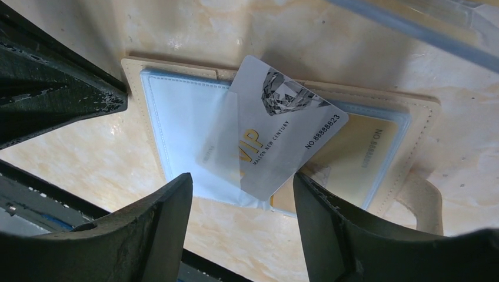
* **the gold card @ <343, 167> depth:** 14.2cm
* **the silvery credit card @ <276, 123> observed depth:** 13.1cm
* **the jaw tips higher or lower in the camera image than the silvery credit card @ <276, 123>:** lower
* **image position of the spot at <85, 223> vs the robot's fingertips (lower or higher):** lower
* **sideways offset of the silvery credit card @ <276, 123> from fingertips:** 1.8cm right
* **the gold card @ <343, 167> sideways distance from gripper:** 5.7cm right
